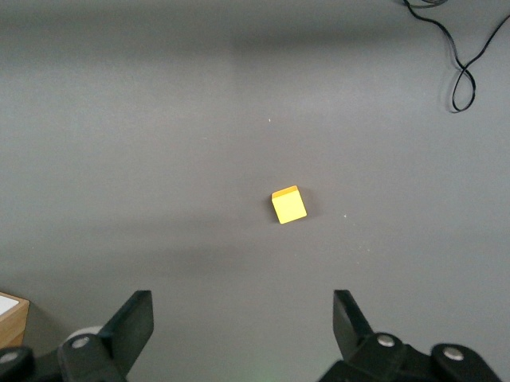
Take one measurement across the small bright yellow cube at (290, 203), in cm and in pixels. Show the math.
Actual span: about 4.9 cm
Opposite edges: (275, 209), (301, 200)
Span in pixels = sqrt((301 - 275)^2 + (209 - 200)^2) = 28 px
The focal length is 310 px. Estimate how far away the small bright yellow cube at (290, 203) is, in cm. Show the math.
Distance from the camera = focal length * actual span / span in pixels = 310 * 4.9 / 28 = 54.2 cm
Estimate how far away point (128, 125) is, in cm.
58.6
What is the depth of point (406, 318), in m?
0.644
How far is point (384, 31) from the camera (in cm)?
53.2
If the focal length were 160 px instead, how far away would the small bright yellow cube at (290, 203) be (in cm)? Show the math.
Distance from the camera = focal length * actual span / span in pixels = 160 * 4.9 / 28 = 28.0 cm
